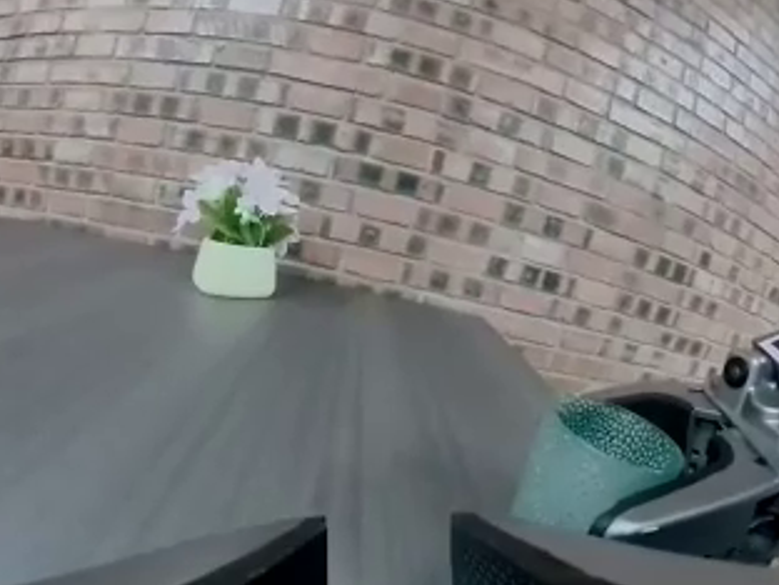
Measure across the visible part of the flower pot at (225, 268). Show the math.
Real size ≈ 11.7 cm
Edge pixels: (196, 265), (275, 277)
Size in the image = √((275 - 196)² + (277 - 265)²) = 80 px
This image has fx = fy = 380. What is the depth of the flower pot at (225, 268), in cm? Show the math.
Distance from the camera = focal length · real size / size in the image = 380 · 11.7 / 80 = 55.6 cm
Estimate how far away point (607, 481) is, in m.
0.141
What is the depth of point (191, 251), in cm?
73.4
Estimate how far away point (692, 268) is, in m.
0.837
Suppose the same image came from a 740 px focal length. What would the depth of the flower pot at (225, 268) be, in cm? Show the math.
Distance from the camera = focal length · real size / size in the image = 740 · 11.7 / 80 = 108.2 cm
